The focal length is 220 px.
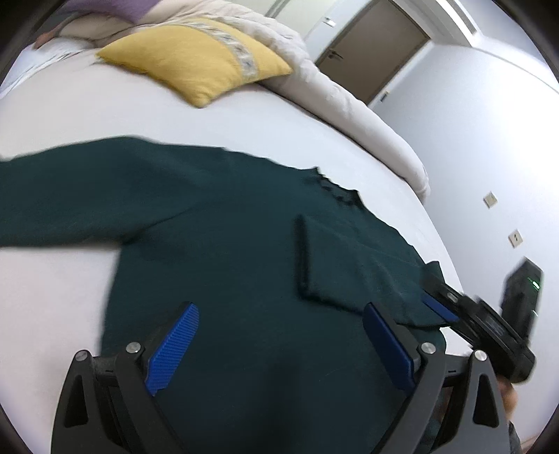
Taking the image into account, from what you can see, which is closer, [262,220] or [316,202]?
[262,220]

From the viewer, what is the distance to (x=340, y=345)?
189mm

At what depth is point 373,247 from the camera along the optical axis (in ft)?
1.07

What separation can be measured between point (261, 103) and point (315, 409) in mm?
598

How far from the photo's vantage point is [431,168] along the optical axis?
1326mm

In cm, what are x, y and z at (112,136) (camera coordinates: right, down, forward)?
(-20.6, -13.0, 18.0)

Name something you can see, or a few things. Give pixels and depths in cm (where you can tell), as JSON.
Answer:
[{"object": "beige duvet", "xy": [334, 87], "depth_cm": 55.1}, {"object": "white bed sheet", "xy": [244, 119], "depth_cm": 36.6}, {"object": "dark green long-sleeved sweater", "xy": [223, 223], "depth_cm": 20.0}, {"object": "yellow cushion", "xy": [195, 59]}]

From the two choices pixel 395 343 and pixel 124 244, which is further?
pixel 124 244

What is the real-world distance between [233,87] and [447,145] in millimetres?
1731

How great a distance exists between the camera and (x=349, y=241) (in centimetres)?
28.2

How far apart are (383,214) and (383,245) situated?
0.13m

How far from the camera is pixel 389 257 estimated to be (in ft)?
1.05

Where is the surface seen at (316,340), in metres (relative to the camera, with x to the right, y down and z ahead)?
(0.034, 0.091, 0.180)

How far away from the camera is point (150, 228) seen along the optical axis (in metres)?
0.16

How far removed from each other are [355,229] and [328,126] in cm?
47.4

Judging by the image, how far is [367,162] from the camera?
61.1 cm

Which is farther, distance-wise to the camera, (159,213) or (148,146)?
(148,146)

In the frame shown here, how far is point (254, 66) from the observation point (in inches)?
14.87
